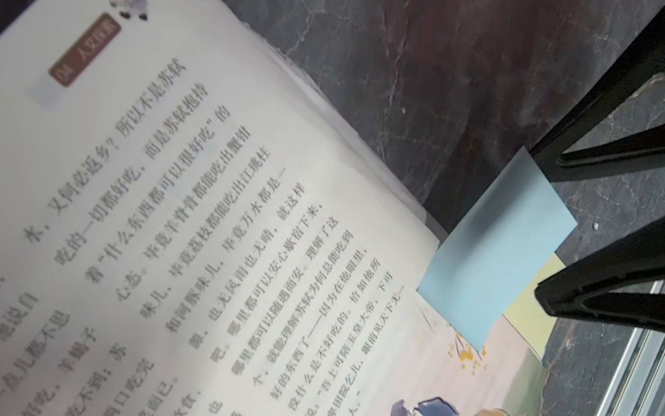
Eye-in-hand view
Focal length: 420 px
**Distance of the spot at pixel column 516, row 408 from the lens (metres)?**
I'd estimate 0.204 metres.

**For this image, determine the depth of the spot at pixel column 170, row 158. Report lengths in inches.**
Maybe 5.0 inches.

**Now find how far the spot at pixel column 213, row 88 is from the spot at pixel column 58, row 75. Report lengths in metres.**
Estimated: 0.039 metres.

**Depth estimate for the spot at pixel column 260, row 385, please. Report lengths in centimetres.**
Close to 13.7 centimetres.

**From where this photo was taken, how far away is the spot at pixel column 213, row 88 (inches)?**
Looks like 5.2 inches.

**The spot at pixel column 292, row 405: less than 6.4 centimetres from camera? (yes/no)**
no

